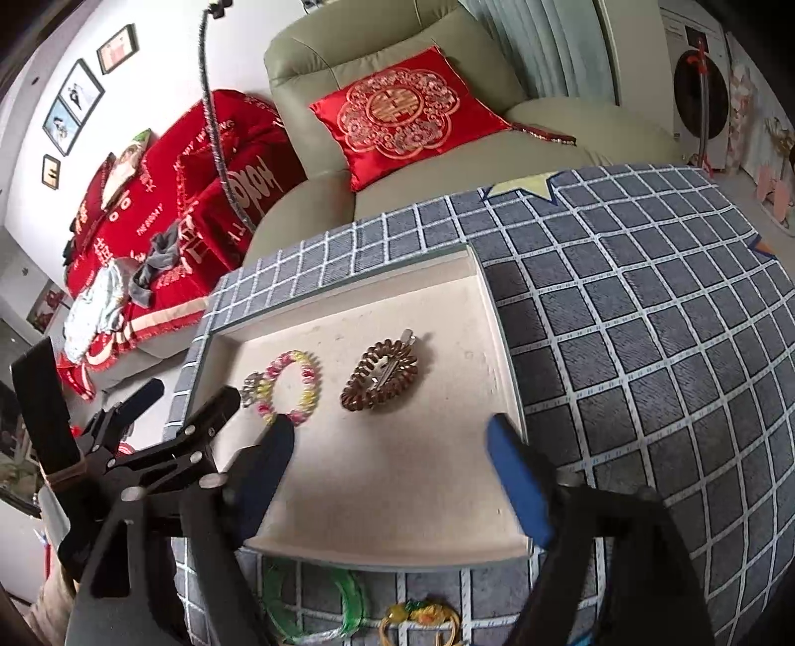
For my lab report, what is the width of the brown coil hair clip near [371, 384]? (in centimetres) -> ~3.9 centimetres
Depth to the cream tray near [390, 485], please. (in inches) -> ~7.0 inches
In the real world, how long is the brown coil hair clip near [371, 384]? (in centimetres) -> ~5.7 centimetres
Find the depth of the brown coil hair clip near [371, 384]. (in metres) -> ~0.211 metres
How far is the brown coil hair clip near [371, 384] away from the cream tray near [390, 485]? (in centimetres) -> ~7.0 centimetres
